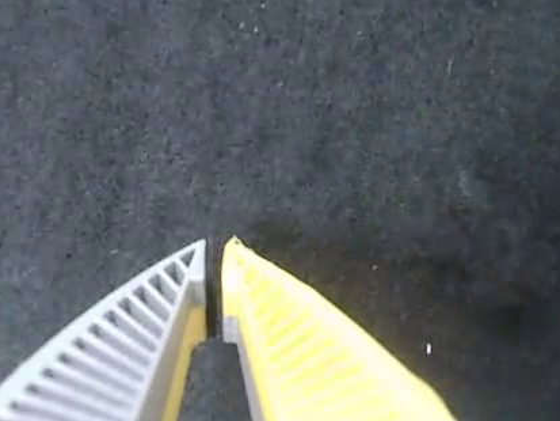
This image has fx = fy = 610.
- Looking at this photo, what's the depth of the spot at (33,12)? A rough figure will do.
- about 145 mm
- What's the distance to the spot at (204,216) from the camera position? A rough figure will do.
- about 141 mm
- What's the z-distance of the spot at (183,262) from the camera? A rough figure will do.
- about 122 mm
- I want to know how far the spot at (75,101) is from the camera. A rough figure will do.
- about 143 mm
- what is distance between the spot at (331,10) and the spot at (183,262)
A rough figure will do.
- about 68 mm
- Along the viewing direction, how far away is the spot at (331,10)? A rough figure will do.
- about 141 mm
